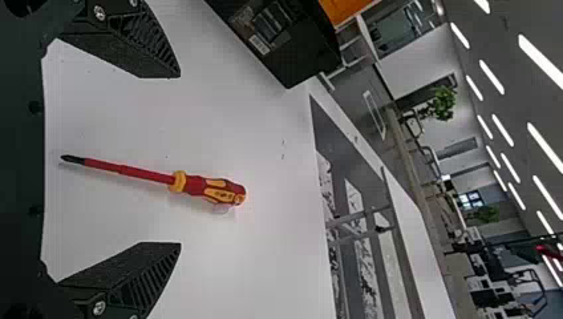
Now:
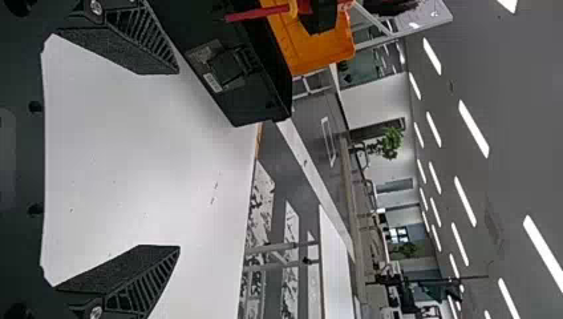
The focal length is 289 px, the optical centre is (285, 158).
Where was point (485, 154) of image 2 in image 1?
[561, 88]
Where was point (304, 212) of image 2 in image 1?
[365, 188]
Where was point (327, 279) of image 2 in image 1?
[407, 239]
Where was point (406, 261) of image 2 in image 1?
[485, 226]
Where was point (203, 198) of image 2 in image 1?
[275, 153]
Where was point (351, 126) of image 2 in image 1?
[395, 96]
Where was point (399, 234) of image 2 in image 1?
[471, 199]
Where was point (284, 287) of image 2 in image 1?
[360, 263]
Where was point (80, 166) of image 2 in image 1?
[165, 119]
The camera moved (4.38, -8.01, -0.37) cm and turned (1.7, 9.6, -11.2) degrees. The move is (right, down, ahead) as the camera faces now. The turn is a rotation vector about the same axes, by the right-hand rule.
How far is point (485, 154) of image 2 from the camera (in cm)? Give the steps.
In image 1: (561, 88)
Lens distortion: small
With the camera's turn undone = (561, 88) rotated by (-1.7, -9.6, 11.2) degrees = (486, 149)
Parallax in y = 149 - 154 = -5 px, too small to triangulate
Depth ~ 469.7 cm
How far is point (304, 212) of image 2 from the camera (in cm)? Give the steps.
In image 1: (365, 188)
Lens distortion: small
With the camera's turn undone = (365, 188) rotated by (-1.7, -9.6, 11.2) degrees = (307, 206)
Parallax in y = 206 - 212 = -6 px, too small to triangulate
Depth ~ 376.5 cm
